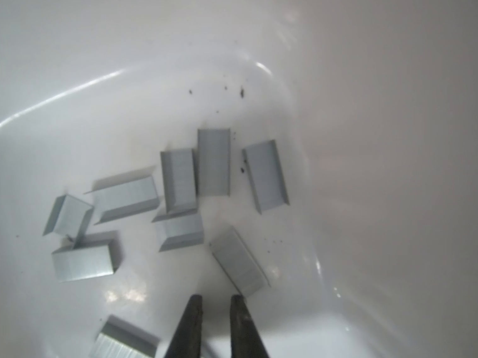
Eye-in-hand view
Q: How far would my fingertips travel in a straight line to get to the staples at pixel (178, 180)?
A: 54 mm
